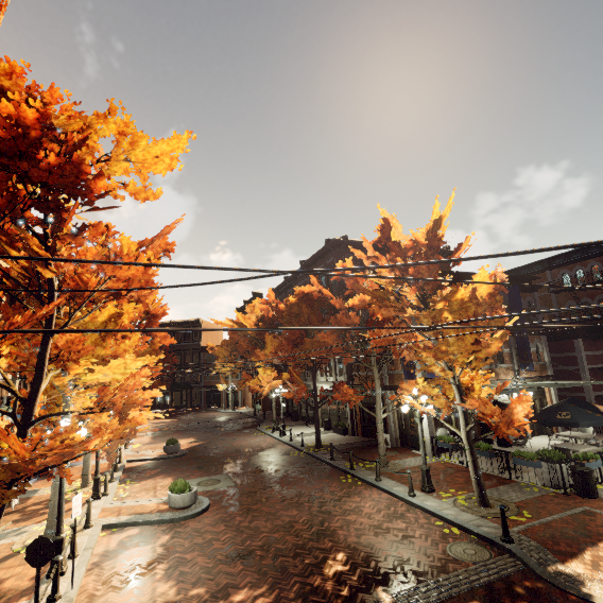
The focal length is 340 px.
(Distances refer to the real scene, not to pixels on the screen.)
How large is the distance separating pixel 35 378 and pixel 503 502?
536 inches

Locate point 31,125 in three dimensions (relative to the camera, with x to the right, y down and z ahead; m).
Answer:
(-4.20, -2.72, 5.17)

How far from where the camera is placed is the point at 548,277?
28.5 meters

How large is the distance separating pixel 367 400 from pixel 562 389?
496 inches

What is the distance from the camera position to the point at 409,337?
11.3 metres

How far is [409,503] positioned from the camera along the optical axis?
11.7 m

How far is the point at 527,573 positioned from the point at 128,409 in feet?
30.5

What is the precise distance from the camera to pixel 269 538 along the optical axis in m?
9.64

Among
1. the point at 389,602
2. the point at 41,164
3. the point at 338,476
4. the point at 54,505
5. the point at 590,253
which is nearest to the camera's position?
the point at 41,164

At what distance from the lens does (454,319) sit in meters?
10.6

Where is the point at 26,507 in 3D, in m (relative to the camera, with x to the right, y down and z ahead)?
(-10.82, 8.12, 12.61)

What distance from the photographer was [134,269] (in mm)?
6849

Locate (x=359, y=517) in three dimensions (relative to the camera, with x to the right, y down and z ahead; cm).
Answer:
(184, 698, 1084)

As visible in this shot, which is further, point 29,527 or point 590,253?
point 590,253

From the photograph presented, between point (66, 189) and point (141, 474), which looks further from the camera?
point (141, 474)

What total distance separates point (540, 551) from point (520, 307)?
50.5ft

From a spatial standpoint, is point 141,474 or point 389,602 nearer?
point 389,602

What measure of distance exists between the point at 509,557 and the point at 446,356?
5.14 metres

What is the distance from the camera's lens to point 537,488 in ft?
39.9

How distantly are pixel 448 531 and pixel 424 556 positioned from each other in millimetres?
1685

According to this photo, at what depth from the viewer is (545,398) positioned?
852 inches

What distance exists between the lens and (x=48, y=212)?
5.41 metres

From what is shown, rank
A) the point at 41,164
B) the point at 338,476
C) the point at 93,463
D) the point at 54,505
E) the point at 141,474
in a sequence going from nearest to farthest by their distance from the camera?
the point at 41,164
the point at 54,505
the point at 338,476
the point at 141,474
the point at 93,463
